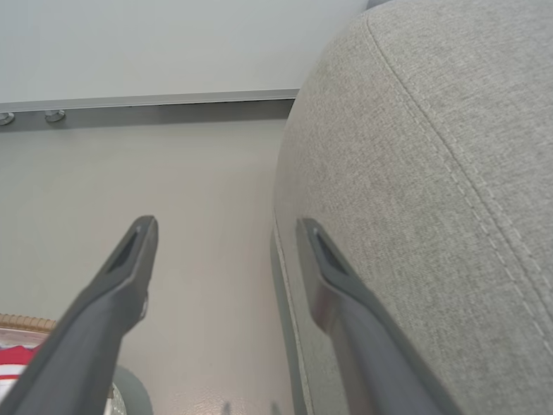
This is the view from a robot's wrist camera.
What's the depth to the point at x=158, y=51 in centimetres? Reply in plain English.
The camera is separated from the point at x=158, y=51 by 50.3 cm.
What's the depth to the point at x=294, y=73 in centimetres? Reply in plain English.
The camera is separated from the point at x=294, y=73 by 57.9 cm.
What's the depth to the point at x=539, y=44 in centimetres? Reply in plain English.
The camera is separated from the point at x=539, y=44 by 19.0 cm.
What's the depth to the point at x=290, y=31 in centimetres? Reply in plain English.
The camera is separated from the point at x=290, y=31 by 52.0 cm.
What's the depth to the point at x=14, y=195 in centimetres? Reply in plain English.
The camera is separated from the point at x=14, y=195 by 50.2 cm.
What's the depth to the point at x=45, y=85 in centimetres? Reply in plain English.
The camera is separated from the point at x=45, y=85 by 50.7 cm.
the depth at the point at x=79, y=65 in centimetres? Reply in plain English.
The photo places the point at x=79, y=65 at a depth of 49.4 cm.
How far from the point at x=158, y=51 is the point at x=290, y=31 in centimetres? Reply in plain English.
The direct distance between the point at x=290, y=31 and the point at x=158, y=51 works out to 20.2 cm.
